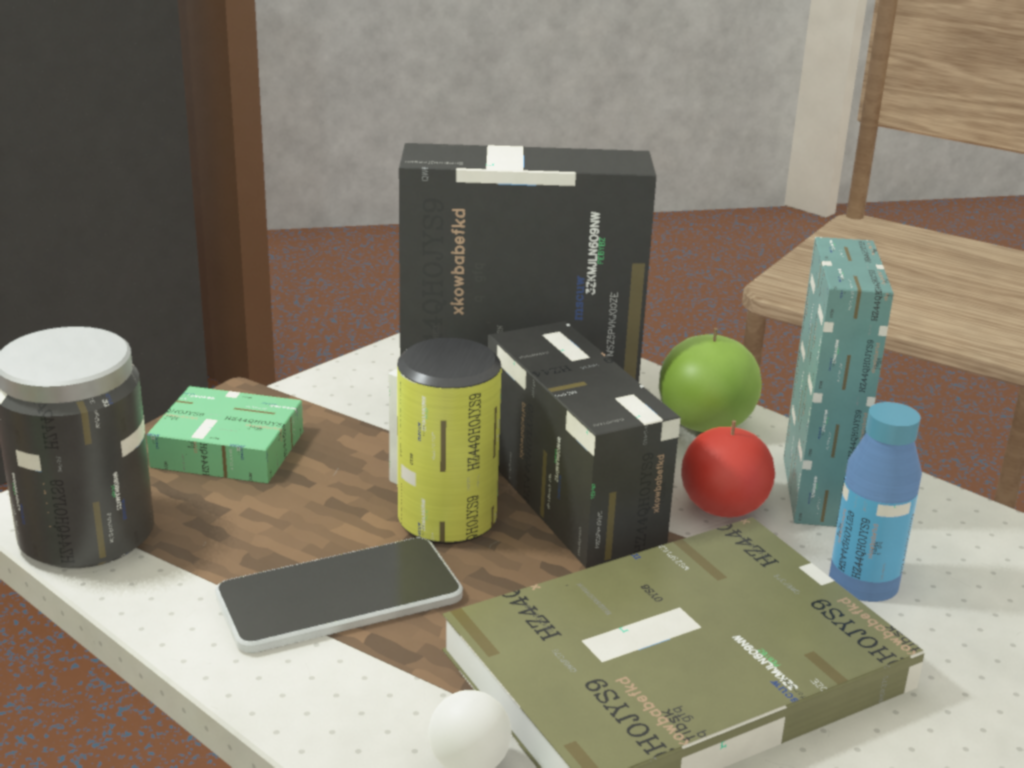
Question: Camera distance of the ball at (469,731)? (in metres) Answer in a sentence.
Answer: Its depth is about 0.68 m.

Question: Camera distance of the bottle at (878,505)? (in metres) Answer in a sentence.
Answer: Its depth is about 0.82 m.

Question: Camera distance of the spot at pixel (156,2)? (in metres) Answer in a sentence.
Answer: Its depth is about 2.16 m.

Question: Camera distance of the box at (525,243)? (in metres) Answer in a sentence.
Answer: Its depth is about 0.96 m.

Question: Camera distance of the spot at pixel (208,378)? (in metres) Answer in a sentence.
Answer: Its depth is about 2.61 m.

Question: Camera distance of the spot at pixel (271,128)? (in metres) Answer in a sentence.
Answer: Its depth is about 3.20 m.

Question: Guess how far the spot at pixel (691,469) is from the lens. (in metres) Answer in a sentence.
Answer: The camera is 0.91 m from the spot at pixel (691,469).

